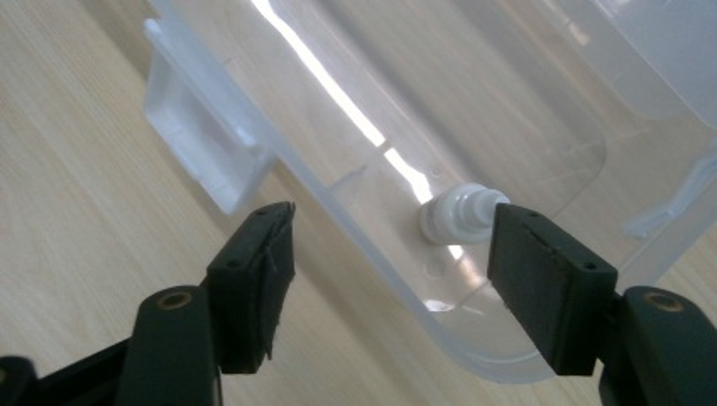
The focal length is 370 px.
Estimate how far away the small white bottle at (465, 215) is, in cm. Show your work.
Actual size ≈ 3.0 cm
Edge pixels: (465, 185), (465, 244)
Apparent size = 244 - 185 = 59 px
Depth = focal length × actual size / apparent size = 370 × 3.0 / 59 = 18.8 cm
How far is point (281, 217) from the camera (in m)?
0.091
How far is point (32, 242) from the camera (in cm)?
21.5
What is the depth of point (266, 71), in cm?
23.6
